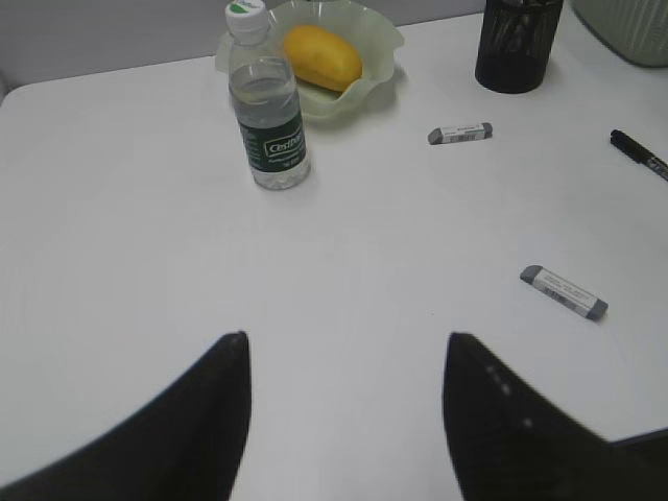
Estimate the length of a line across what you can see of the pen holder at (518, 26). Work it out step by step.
True size ≈ 7.5 cm
Edges: (480, 37), (550, 49)
Apparent size = sqrt((550 - 480)^2 + (49 - 37)^2) = 71 px
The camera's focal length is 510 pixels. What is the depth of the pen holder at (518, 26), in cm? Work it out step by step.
Distance from the camera = focal length * true size / apparent size = 510 * 7.5 / 71 = 53.9 cm
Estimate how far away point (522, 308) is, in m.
0.405
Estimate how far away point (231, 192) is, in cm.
51.0
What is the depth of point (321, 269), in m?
0.440
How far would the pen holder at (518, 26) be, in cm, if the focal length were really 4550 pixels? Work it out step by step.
Distance from the camera = focal length * true size / apparent size = 4550 * 7.5 / 71 = 480.6 cm
